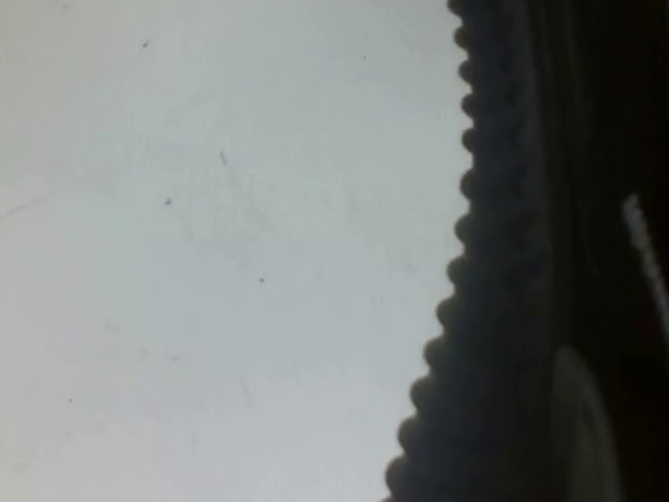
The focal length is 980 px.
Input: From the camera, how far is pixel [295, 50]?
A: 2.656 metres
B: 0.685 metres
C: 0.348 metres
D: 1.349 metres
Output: C: 0.348 metres
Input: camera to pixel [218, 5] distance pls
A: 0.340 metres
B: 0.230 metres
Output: A: 0.340 metres
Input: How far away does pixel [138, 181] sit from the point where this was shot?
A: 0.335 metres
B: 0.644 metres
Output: A: 0.335 metres
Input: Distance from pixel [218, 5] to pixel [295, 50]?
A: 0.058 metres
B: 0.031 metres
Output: B: 0.031 metres
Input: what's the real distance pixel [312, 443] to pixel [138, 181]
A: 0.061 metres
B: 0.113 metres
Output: B: 0.113 metres
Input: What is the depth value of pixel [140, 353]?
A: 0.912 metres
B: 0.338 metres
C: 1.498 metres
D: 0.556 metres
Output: B: 0.338 metres
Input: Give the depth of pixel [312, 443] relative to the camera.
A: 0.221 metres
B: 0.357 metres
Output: B: 0.357 metres
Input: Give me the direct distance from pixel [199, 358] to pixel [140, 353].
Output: 0.021 metres
